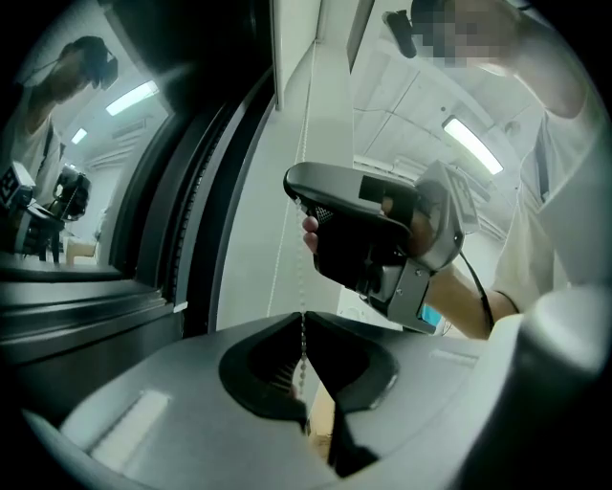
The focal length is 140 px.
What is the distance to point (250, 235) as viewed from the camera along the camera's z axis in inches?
10.40

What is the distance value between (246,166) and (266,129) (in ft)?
0.437

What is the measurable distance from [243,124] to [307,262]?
0.328m

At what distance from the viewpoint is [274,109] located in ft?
1.017

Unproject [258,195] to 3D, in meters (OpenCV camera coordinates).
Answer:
(-0.090, -0.095, 0.275)

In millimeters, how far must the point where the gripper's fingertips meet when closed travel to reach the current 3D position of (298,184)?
97

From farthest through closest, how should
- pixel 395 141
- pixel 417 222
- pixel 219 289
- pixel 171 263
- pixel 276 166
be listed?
pixel 395 141, pixel 276 166, pixel 219 289, pixel 171 263, pixel 417 222

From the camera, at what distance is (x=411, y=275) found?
3.95 inches

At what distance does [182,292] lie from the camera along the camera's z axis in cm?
18.2

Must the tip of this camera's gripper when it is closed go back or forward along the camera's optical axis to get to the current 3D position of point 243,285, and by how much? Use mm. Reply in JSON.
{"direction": "forward", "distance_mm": 142}

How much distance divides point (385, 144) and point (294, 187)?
7.597 feet

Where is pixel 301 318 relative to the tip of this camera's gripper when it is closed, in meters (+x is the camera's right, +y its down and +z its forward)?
(-0.009, 0.002, -0.011)

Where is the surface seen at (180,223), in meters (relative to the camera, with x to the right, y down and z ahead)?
(-0.185, -0.029, 0.177)

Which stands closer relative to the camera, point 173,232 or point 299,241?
point 173,232

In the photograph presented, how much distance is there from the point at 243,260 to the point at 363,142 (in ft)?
7.375

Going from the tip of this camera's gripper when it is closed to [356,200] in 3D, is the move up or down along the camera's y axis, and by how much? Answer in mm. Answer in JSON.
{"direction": "up", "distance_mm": 83}

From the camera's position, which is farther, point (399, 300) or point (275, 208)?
point (275, 208)

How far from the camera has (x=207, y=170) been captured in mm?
196

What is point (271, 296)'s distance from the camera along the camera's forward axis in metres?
0.253

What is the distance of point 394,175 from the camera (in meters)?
1.732

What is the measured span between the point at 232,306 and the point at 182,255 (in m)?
0.132

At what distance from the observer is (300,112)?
317mm

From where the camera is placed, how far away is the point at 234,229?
26.3cm

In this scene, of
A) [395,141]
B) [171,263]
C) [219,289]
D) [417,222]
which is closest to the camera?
[417,222]

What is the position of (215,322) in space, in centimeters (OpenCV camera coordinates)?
(-16.9, 15.2, 23.1)

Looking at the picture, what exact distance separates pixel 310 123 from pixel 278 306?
1.435ft

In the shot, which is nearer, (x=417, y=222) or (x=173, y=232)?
(x=417, y=222)
